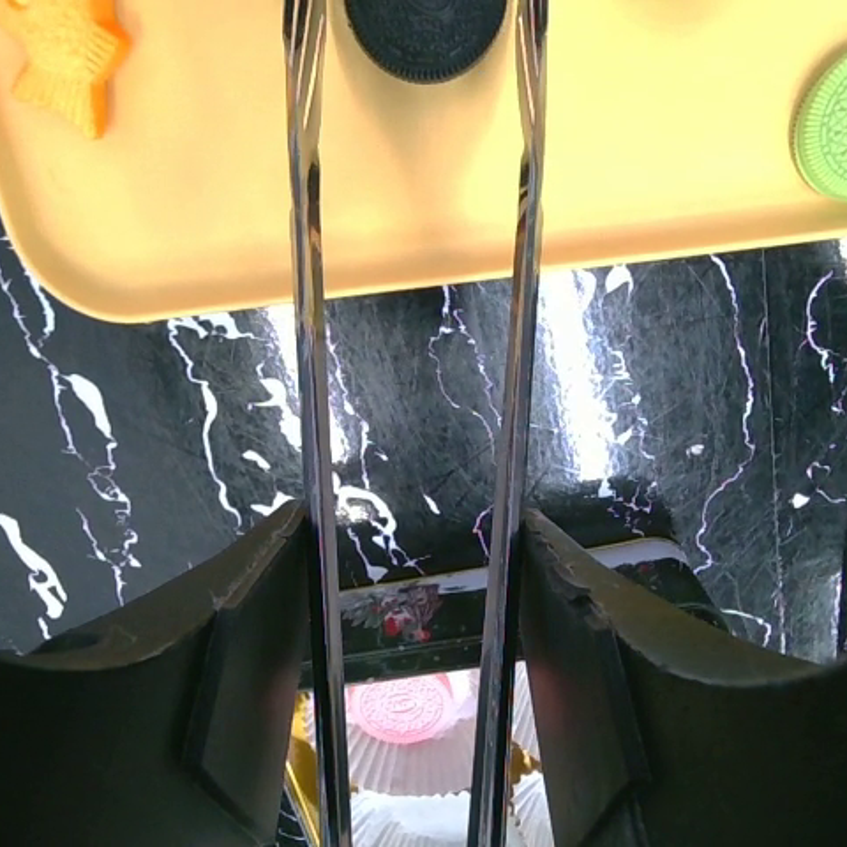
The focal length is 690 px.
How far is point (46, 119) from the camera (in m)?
0.21
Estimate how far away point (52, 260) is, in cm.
22.5
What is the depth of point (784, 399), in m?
0.25
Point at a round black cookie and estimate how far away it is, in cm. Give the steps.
Position in the image: (426, 36)
Edge pixels: (359, 42), (493, 42)
Apparent span = 493 - 359 = 134 px
Physical span: about 3.8 cm
Depth = focal length * physical span / apparent span = 690 * 3.8 / 134 = 19.6 cm
